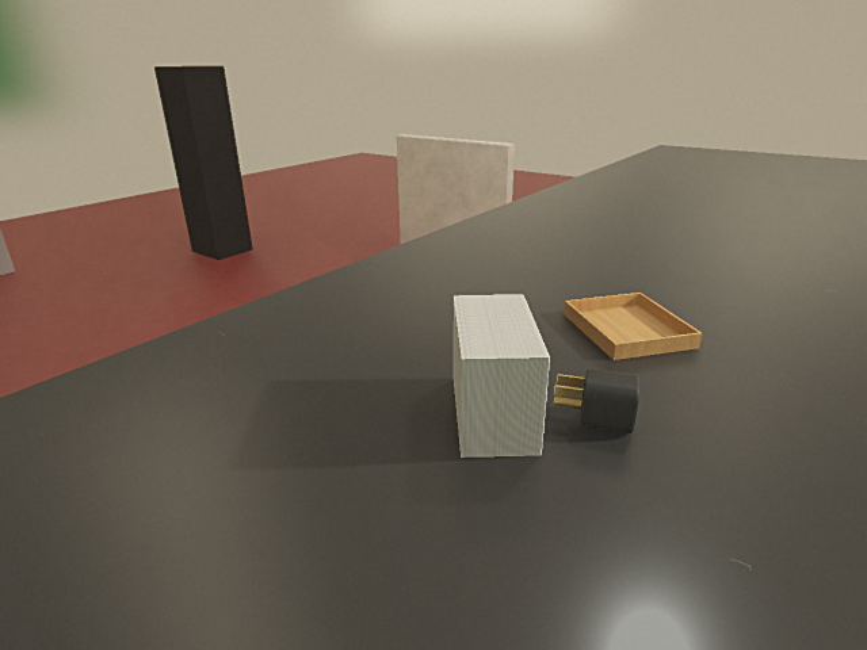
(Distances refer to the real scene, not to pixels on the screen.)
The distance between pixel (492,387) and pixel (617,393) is 7.3 centimetres.
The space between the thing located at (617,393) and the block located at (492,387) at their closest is 1.2 centimetres.
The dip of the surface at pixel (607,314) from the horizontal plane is 2 degrees.
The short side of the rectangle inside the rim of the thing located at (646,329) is 6.4 centimetres.
